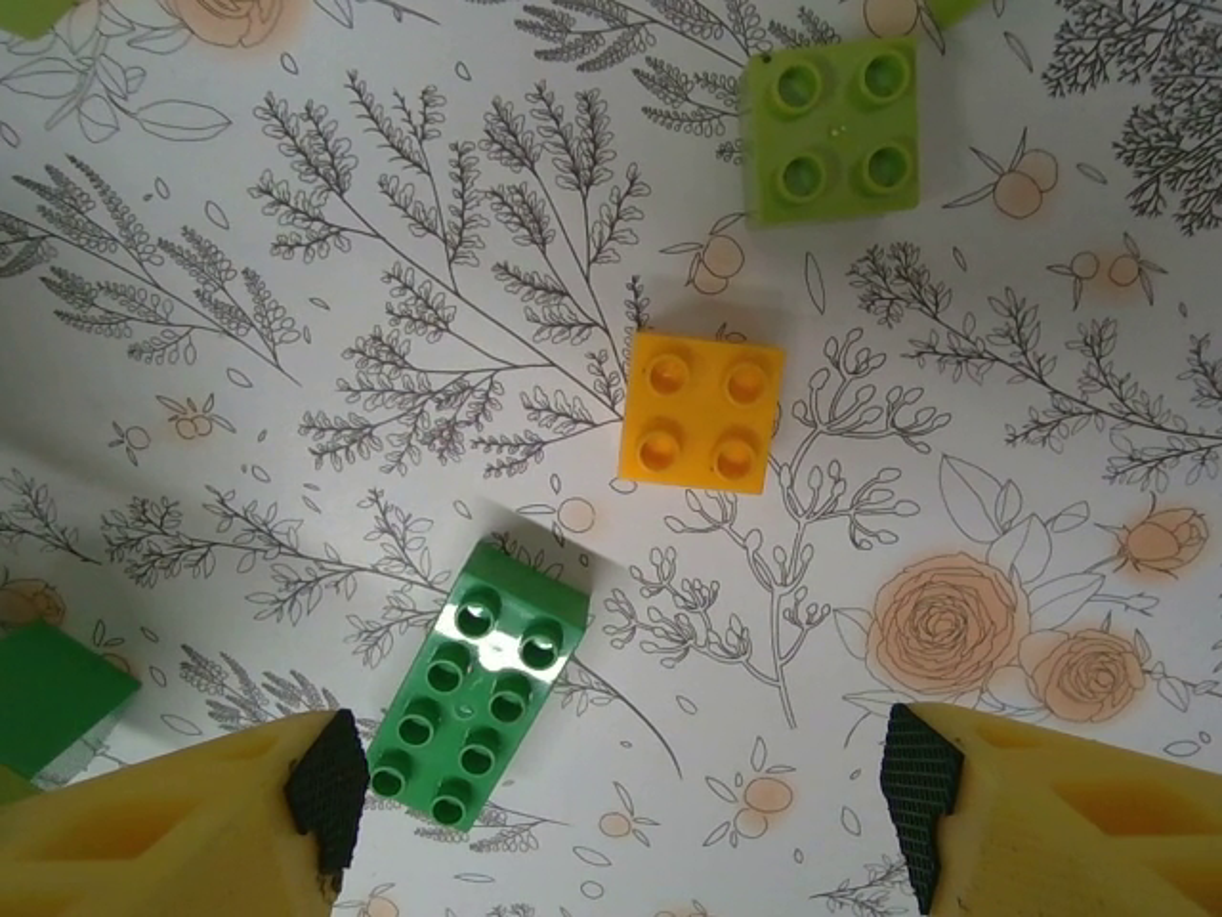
In top-left-origin pixel coordinates, is the y of the dark green two-by-four brick at (474, 707) minus the y of the orange square brick at (707, 407) negative or positive?
Answer:
Positive.
If the frame were rotated by two half-turns, where would the lime square brick at (831, 125) sit relative to the dark green two-by-four brick at (474, 707), right or left?
Answer:
Right.
If a scanner read this picture from top to bottom, which of the lime square brick at (831, 125) or the dark green two-by-four brick at (474, 707) would get scanned first?
Answer:
The lime square brick.
To guard the dark green two-by-four brick at (474, 707) against a sideways collision with the lime square brick at (831, 125), on which side of the dark green two-by-four brick at (474, 707) should a bumper go, right or left?
Answer:
Right.
